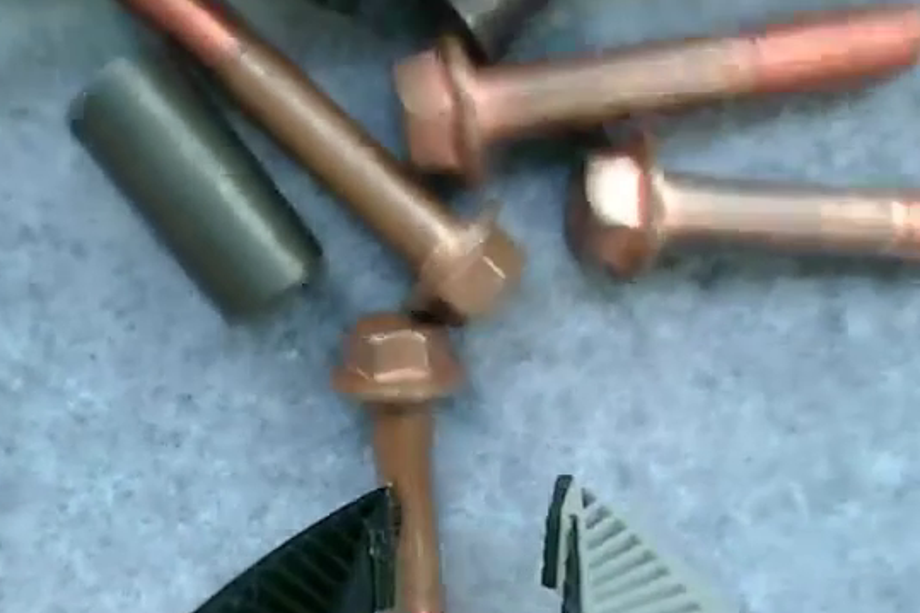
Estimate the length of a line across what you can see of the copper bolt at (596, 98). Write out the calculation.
Real size: about 7.1 cm
Edges: (404, 113), (858, 80)
Size in the image = sqrt((858 - 404)^2 + (113 - 80)^2) = 455 px
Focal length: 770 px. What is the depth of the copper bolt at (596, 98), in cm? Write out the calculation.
Distance = focal length * real size / size in the image = 770 * 7.1 / 455 = 12.0 cm
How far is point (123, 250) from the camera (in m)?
0.126
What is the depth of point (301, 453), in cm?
13.6
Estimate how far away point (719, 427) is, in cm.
13.7
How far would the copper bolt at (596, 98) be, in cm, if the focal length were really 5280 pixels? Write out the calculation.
Distance = focal length * real size / size in the image = 5280 * 7.1 / 455 = 82.4 cm
